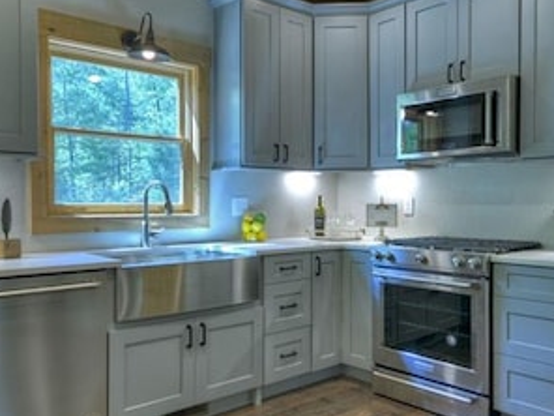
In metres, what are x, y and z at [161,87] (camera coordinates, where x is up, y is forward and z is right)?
(0.77, 3.47, -0.73)

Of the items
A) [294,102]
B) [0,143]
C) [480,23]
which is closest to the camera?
[0,143]

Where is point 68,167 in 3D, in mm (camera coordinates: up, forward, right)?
(225, 3040, -1167)

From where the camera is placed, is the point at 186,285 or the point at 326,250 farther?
the point at 326,250

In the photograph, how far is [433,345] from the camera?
3037mm

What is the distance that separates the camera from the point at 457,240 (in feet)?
10.8

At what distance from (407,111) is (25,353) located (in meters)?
2.49

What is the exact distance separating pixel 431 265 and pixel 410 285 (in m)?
0.20

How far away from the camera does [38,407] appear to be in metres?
2.31

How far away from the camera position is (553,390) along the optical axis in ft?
8.35

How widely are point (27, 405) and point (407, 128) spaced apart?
2.54 metres

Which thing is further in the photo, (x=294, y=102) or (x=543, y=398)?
(x=294, y=102)

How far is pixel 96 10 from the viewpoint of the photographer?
3.09m

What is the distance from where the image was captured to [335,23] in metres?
3.74

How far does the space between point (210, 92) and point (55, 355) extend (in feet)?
6.39

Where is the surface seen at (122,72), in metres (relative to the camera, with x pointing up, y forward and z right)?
(0.82, 3.28, -0.93)

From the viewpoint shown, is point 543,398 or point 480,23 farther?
point 480,23

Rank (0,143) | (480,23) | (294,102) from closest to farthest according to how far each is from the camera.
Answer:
(0,143), (480,23), (294,102)

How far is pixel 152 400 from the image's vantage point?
2.65 metres

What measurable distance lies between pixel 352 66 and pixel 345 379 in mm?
2121

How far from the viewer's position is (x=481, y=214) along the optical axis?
341cm

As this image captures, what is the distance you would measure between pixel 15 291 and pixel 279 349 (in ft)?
5.07

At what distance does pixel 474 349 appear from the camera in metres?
2.81
